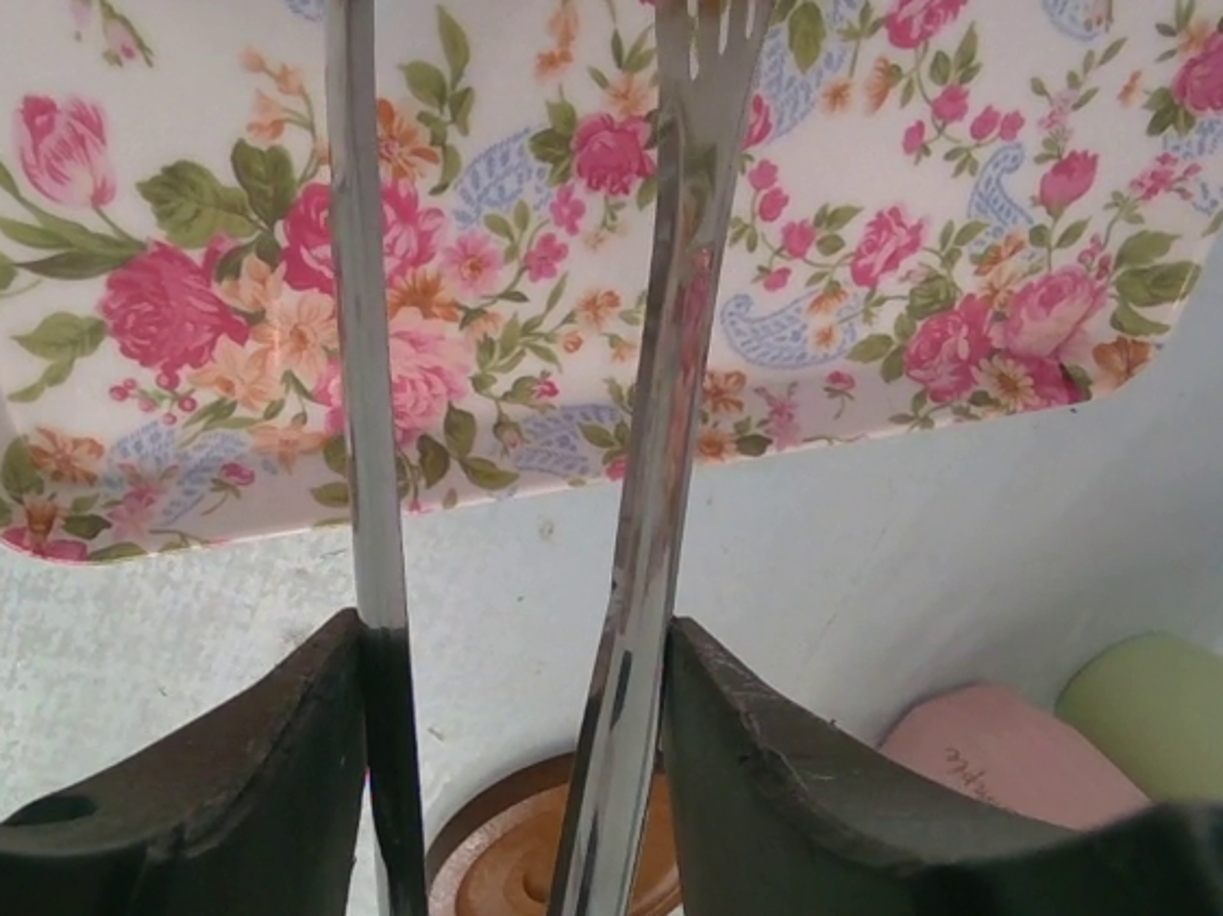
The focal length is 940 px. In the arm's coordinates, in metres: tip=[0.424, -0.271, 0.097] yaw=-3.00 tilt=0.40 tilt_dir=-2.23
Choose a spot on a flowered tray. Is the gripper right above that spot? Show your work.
Flowered tray: at (64, 151)
Where the gripper would land: (418, 405)
Error right in the image ≈ -0.059 m
Error up in the image ≈ 0.061 m
Image right, in the arm's axes = (cos(yaw), sin(yaw)) = (cos(-3.00), sin(-3.00)) = (-0.990, -0.141)
Image up, in the arm's axes = (-sin(yaw), cos(yaw)) = (0.141, -0.990)
Move = error right × image right + error up × image up = -0.059 × (-0.990, -0.141) + 0.061 × (0.141, -0.990) = (0.067, -0.052) m
New position = tip + move = (0.424, -0.271) + (0.067, -0.052) = (0.491, -0.323) m
Distance to move = √(0.067² + (-0.052)²) = 0.085 m
Lined up (within 0.02 m)? 0.085 ≥ 0.02, so no
